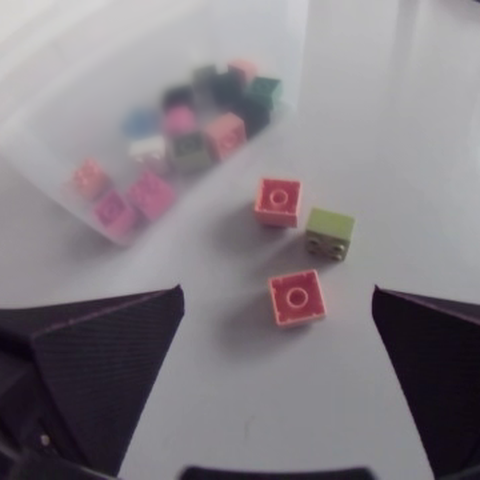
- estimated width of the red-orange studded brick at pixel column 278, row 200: 3.2 centimetres.
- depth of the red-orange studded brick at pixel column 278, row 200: 23.4 centimetres.
